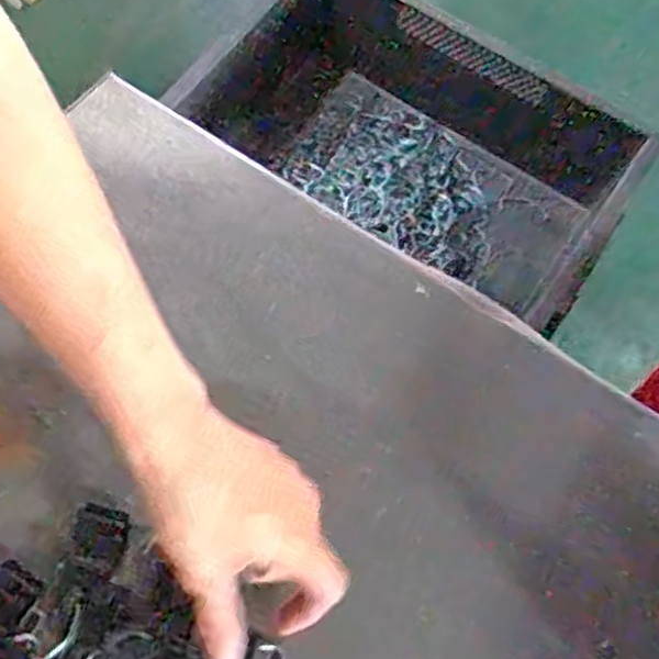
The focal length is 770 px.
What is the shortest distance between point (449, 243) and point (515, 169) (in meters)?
0.103

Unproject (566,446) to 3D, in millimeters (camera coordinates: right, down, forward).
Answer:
(135, 66, 455)

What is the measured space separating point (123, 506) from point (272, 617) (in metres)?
0.098

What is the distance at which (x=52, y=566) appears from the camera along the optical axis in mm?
402

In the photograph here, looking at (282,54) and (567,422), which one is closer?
(567,422)

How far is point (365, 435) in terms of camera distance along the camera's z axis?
45.0 centimetres

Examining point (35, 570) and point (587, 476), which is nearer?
point (35, 570)

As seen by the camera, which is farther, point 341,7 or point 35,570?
point 341,7

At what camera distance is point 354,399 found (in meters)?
0.464

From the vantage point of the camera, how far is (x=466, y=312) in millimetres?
484

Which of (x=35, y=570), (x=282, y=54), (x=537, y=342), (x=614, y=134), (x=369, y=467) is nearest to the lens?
(x=35, y=570)

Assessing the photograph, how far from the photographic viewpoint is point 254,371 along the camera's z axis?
47.1 cm

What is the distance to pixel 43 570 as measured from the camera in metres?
0.400

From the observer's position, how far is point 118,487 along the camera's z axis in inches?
16.48

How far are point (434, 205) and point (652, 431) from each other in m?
0.308

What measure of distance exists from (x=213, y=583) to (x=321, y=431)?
131 mm

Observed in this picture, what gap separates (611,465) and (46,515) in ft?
1.033

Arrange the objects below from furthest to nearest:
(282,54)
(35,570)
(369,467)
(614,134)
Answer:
1. (282,54)
2. (614,134)
3. (369,467)
4. (35,570)

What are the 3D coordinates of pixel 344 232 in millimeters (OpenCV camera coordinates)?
(9, -64, 509)

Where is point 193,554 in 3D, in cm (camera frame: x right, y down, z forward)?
(-5.9, 9.8, 33.7)

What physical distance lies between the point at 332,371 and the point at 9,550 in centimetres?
20.7

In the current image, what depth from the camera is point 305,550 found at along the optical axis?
35.7cm

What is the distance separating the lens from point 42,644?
15.21 inches
